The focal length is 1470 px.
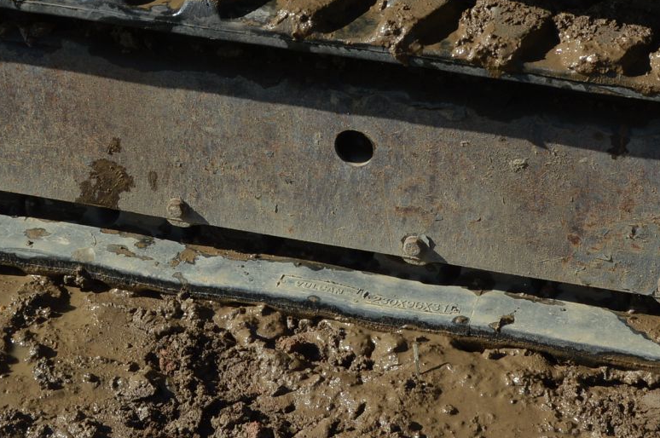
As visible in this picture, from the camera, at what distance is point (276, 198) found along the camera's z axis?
3.45m

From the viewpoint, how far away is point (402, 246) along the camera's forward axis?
3.40 metres

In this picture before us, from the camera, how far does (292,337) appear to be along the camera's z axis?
3.48 m

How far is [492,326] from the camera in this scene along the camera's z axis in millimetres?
3308

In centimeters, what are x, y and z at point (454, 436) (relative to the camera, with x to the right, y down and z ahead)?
(27, 46, 317)

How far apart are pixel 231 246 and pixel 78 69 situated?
0.58 meters

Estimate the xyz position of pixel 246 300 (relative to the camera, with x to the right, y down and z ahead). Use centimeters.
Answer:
(-19, 19, 349)

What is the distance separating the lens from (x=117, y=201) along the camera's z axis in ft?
11.8

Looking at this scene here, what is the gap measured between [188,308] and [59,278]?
0.36m

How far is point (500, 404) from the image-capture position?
128 inches

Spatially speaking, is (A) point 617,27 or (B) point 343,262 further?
(B) point 343,262

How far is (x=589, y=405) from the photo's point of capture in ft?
10.6

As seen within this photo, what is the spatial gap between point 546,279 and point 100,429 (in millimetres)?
1041

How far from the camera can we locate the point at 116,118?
346 centimetres

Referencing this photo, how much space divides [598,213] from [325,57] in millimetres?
694

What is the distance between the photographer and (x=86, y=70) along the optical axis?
3412 millimetres

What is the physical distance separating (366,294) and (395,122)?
0.43 meters

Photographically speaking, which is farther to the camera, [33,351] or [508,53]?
[33,351]

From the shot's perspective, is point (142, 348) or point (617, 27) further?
point (142, 348)

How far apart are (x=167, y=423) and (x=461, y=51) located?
104cm

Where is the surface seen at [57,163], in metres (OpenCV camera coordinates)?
(-0.65, -0.14, 3.57)
